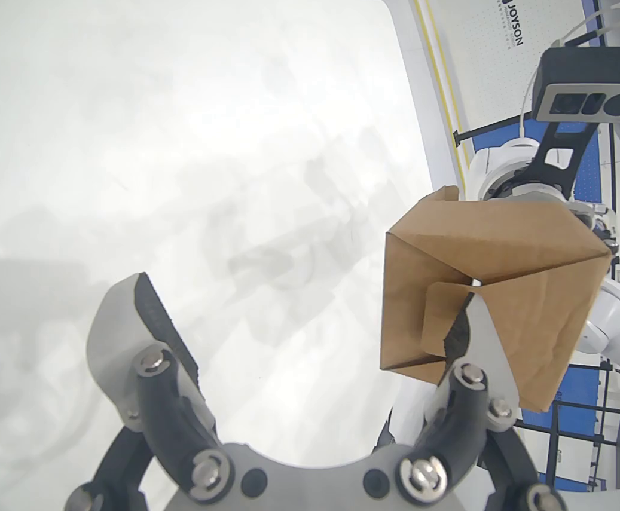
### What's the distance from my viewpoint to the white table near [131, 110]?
I'd estimate 8.1 inches.

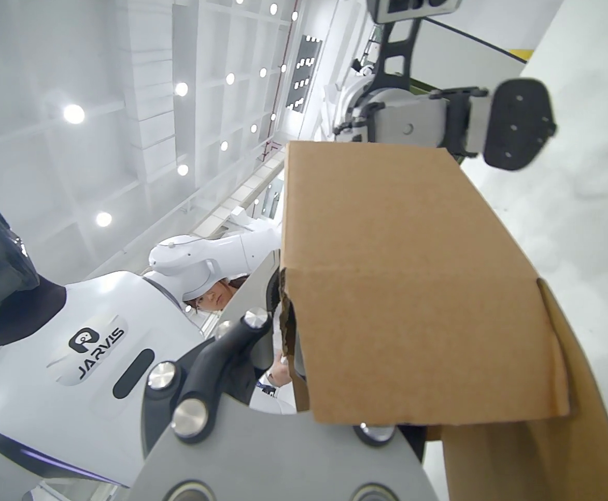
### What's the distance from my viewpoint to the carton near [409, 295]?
I'd estimate 2.8 inches.

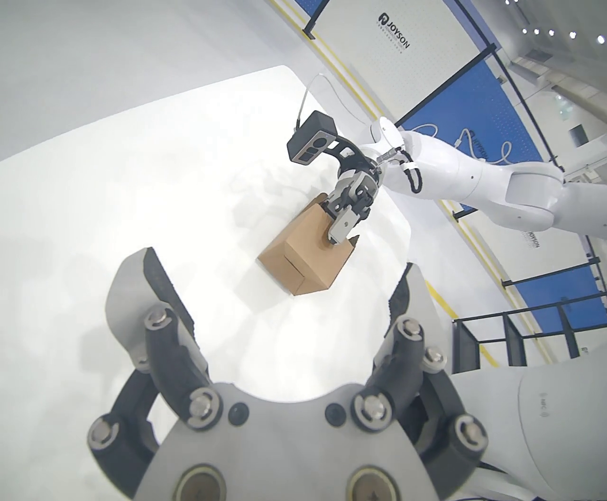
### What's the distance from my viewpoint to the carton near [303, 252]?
I'd estimate 11.2 inches.

